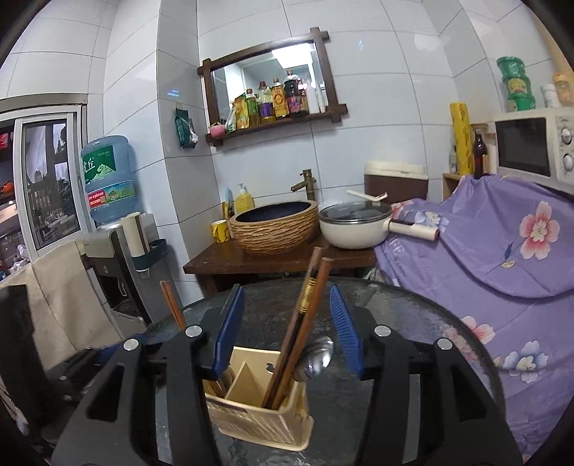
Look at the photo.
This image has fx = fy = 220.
Prompt: Compute the depth of pixel (x=357, y=203) in camera coordinates.
[A] 864 millimeters [B] 559 millimeters
Response: [A]

Prompt: If I'm looking through this camera, how far away is pixel (x=290, y=369)?
[A] 169 millimeters [B] 372 millimeters [C] 816 millimeters [D] 77 millimeters
Response: [A]

Prompt: Is pixel (x=268, y=197) nearer to the point the photo was taken from than the steel ladle @ (x=318, y=355)?
[A] No [B] Yes
Response: [A]

